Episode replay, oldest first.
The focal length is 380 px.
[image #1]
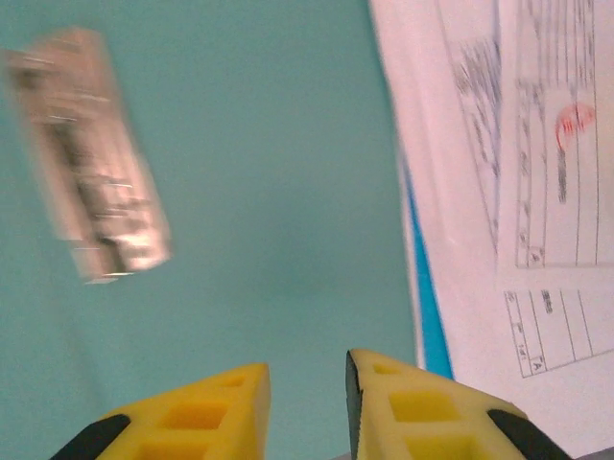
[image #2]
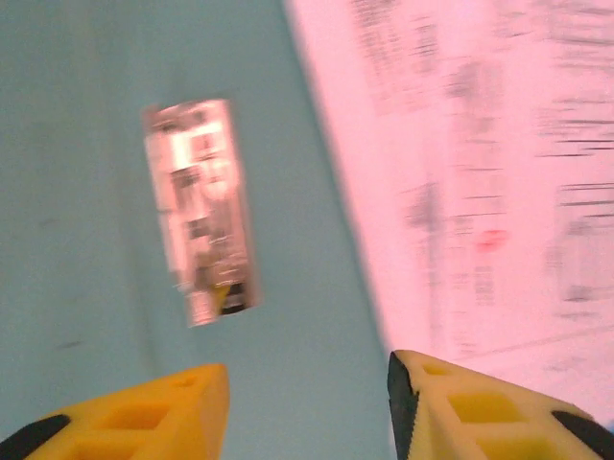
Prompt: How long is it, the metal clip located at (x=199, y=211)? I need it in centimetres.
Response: The true length of the metal clip located at (x=199, y=211), not its pixel size, is 10.0 cm.

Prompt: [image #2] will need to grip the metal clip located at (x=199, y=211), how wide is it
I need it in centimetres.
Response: To fit around the metal clip located at (x=199, y=211), the fingers should spread 4.0 cm.

